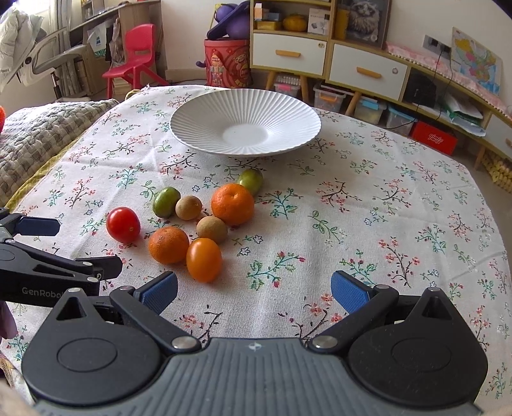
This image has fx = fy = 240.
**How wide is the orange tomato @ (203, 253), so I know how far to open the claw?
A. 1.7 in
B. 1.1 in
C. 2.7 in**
B.

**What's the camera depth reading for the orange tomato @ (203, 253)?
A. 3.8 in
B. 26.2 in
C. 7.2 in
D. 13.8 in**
C.

